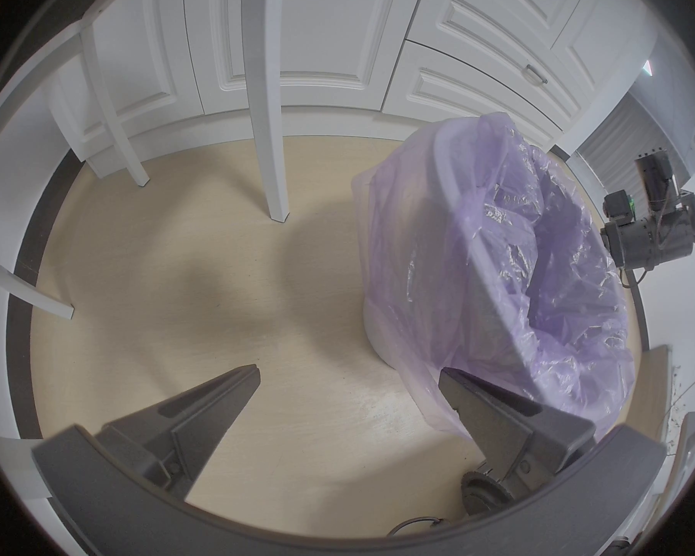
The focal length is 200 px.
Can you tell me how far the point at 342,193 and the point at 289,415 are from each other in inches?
14.99

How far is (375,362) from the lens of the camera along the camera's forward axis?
10.62 inches

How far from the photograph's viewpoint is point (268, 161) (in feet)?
0.691

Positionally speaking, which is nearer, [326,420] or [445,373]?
[445,373]

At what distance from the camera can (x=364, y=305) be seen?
0.293 m

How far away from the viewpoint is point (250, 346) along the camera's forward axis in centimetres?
24.6

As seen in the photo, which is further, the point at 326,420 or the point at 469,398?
the point at 326,420

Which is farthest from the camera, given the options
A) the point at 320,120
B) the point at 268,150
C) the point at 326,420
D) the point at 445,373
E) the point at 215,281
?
the point at 320,120

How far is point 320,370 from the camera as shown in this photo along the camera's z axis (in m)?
0.253

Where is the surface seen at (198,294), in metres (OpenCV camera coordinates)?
(-0.222, 0.025, 0.255)

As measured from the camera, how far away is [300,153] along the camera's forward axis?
401mm

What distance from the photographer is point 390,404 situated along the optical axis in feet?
0.820

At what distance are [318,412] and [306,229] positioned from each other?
0.277 metres

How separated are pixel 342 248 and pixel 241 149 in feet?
1.139

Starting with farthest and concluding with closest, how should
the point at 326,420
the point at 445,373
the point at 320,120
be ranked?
the point at 320,120 > the point at 326,420 > the point at 445,373

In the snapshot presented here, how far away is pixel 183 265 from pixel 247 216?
13.6 cm

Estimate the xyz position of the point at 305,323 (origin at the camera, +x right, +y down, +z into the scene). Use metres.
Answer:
(-0.058, 0.064, 0.272)

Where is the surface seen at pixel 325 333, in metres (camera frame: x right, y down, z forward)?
(-0.030, 0.077, 0.273)

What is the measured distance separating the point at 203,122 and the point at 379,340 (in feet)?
1.859

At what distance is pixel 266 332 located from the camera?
0.257 metres

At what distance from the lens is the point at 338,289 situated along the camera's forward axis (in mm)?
299

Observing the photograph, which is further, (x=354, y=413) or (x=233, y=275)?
(x=233, y=275)

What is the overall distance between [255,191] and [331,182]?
5.88 inches
